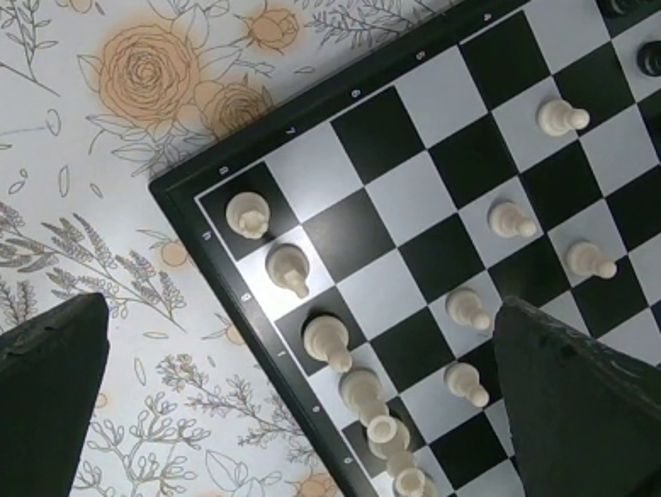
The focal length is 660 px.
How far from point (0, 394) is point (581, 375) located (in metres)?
0.087

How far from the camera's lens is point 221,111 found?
0.916 feet

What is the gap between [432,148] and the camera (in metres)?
0.286

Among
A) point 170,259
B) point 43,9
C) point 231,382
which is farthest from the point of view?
point 231,382

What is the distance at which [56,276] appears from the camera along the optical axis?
0.923ft

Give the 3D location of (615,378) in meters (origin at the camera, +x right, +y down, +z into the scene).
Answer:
(0.041, 0.019, 0.098)

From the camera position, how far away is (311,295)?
0.290 metres

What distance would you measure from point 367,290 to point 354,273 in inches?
0.41

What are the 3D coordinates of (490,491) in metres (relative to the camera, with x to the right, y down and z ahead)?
(0.079, 0.120, 0.336)

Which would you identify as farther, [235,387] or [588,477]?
[235,387]

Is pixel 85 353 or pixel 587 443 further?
pixel 85 353

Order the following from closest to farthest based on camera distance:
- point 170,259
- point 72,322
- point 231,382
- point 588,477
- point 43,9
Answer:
point 588,477 → point 72,322 → point 43,9 → point 170,259 → point 231,382

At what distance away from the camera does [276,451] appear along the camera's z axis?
0.324 m

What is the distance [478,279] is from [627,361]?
20.1cm

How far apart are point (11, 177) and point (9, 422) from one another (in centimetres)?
19.6

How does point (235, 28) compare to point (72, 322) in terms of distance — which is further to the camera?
point (235, 28)

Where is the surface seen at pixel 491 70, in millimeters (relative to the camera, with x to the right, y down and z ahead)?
(69, -76, 283)

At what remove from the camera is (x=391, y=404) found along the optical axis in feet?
1.025

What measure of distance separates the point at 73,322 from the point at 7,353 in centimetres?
2.3

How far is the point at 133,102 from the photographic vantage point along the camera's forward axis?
0.888 feet

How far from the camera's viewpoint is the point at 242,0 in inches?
10.64

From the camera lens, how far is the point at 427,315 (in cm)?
30.5

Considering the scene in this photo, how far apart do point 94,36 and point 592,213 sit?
232 mm
